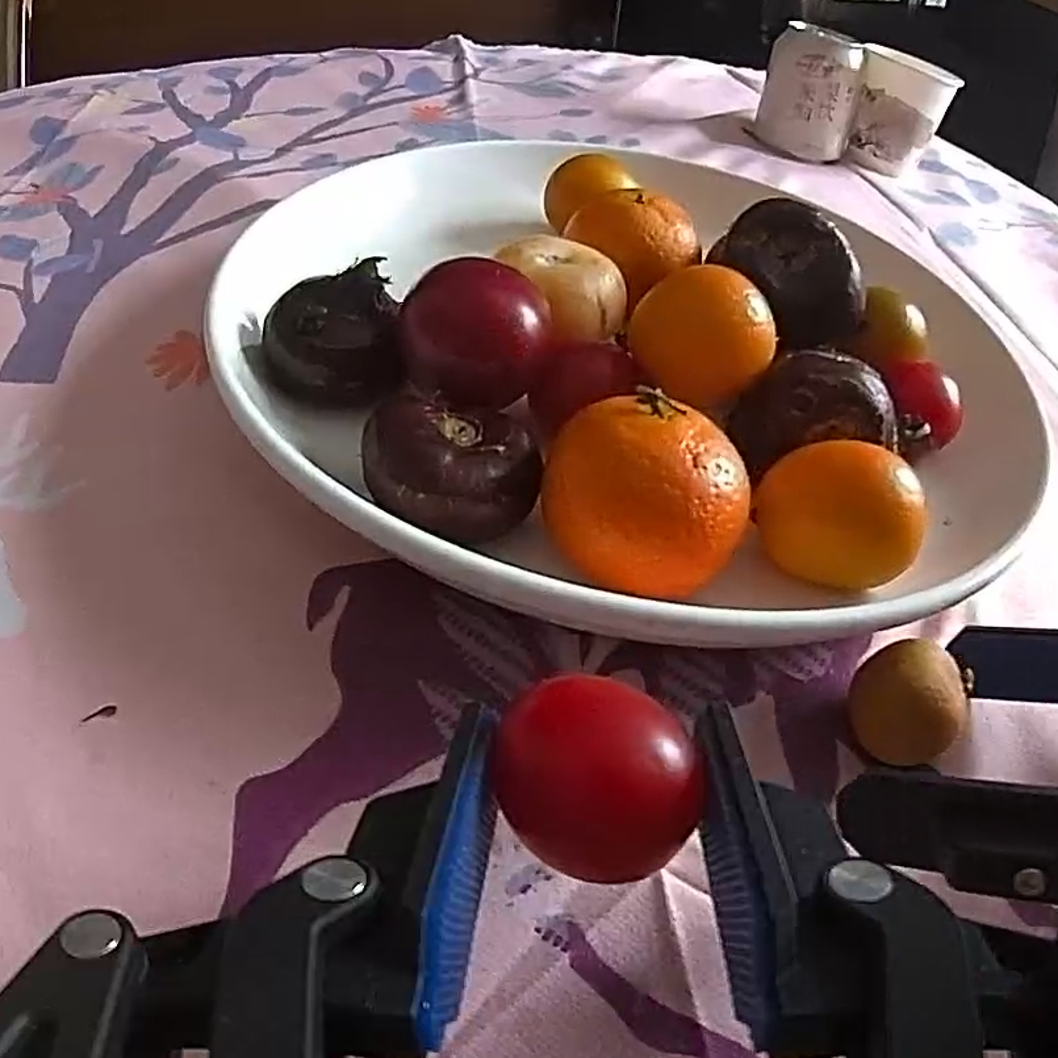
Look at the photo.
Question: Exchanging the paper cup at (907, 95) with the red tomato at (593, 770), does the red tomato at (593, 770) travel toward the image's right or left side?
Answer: right

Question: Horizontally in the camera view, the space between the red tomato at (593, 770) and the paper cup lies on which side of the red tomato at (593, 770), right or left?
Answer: right

